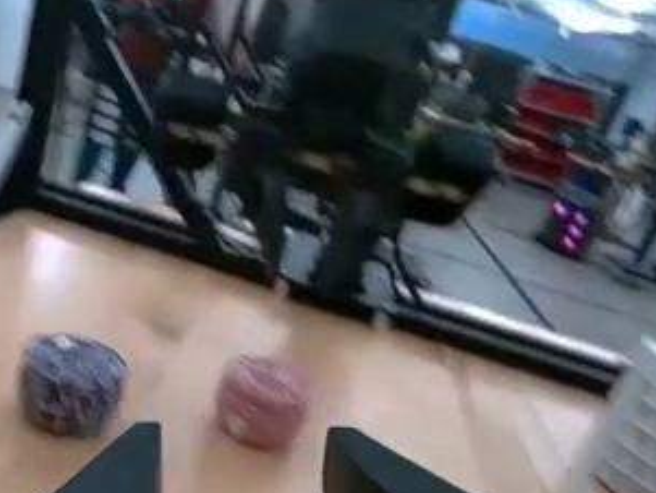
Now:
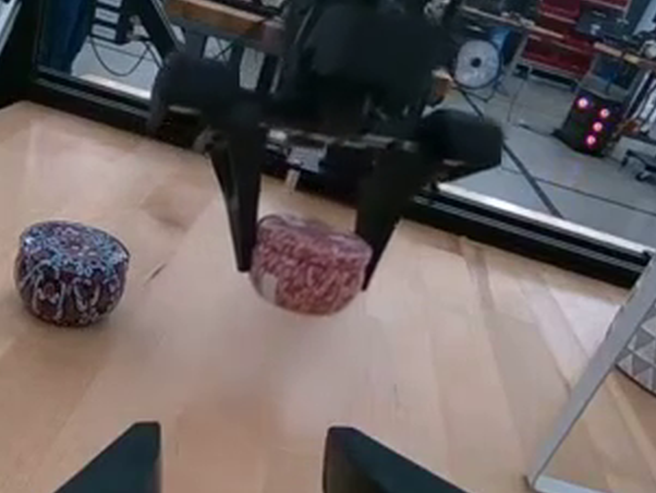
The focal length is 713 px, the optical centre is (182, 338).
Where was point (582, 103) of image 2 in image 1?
[560, 209]
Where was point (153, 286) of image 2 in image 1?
[149, 397]
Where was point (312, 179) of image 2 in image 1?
[301, 290]
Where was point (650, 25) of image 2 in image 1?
[618, 137]
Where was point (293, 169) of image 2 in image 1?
[282, 278]
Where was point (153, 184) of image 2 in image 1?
[149, 294]
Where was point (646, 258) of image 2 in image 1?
[619, 370]
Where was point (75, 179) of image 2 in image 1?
[74, 288]
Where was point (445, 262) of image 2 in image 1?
[428, 372]
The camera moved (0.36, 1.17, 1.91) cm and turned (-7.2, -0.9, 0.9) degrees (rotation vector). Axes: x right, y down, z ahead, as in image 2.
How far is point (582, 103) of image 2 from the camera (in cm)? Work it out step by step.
Match in image 1: (560, 209)
Lens distortion: small
Corrected for the turn = (560, 209) rotated by (7.2, 0.9, -0.9) degrees = (584, 106)
Shift in y = 106 − 103 = 3 px, too small to triangulate
Depth by eye ≈ 402.9 cm
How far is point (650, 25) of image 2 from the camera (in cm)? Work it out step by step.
Match in image 1: (618, 137)
Lens distortion: small
Corrected for the turn = (618, 137) rotated by (7.2, 0.9, -0.9) degrees = (650, 26)
Shift in y = 26 − 25 = 1 px, too small to triangulate
Depth by eye ≈ 382.6 cm
